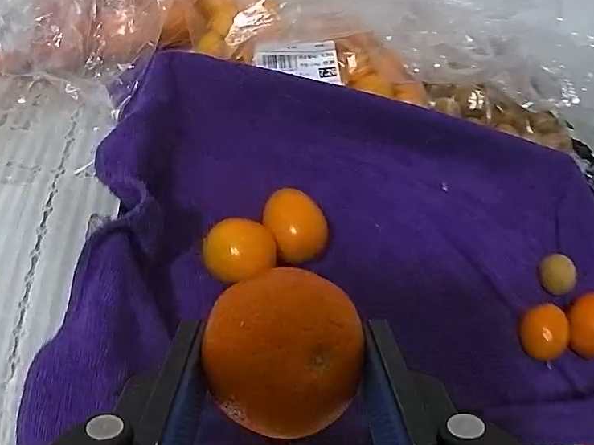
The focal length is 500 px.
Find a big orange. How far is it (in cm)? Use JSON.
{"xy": [284, 333], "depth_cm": 10.4}
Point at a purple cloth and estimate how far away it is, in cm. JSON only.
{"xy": [444, 214], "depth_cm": 31.3}
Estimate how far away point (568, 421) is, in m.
0.214
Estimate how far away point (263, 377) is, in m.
0.101
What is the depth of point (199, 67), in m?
0.280
